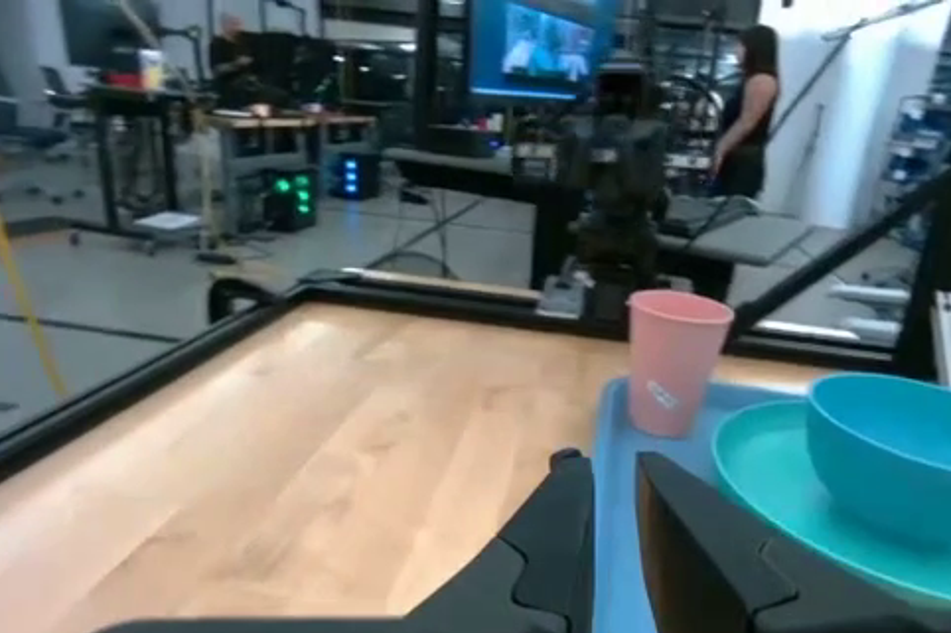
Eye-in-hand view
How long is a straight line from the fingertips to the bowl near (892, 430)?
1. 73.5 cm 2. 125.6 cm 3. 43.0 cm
3.
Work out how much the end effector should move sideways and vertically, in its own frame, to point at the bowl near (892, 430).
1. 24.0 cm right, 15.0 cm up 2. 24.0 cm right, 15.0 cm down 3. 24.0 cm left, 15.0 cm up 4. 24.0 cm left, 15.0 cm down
2.
